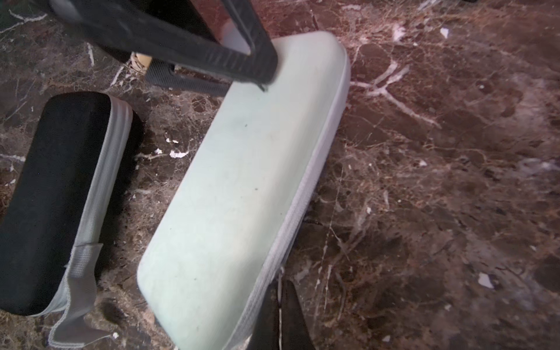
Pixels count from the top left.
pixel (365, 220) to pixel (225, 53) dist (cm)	12.3
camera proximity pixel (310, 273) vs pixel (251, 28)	pixel (251, 28)
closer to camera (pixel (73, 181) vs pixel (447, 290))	pixel (447, 290)
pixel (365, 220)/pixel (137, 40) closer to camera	pixel (137, 40)
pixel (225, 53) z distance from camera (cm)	9.2
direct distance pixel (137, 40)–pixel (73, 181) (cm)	14.4
